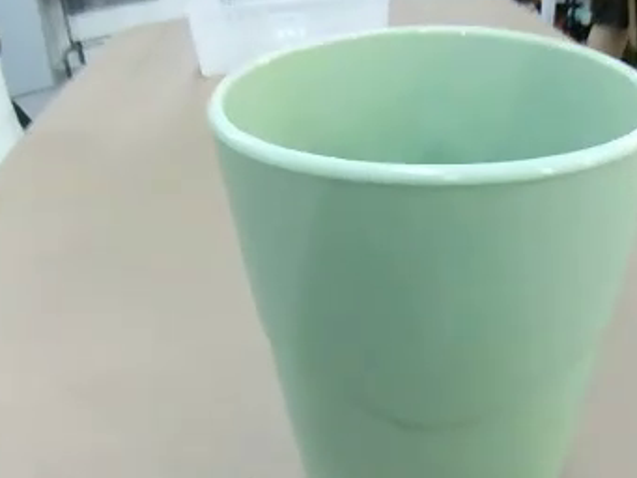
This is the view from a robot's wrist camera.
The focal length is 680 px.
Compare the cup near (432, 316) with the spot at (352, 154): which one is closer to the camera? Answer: The cup near (432, 316)
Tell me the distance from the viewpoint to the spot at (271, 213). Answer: 0.112 m
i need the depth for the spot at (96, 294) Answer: 0.369 m
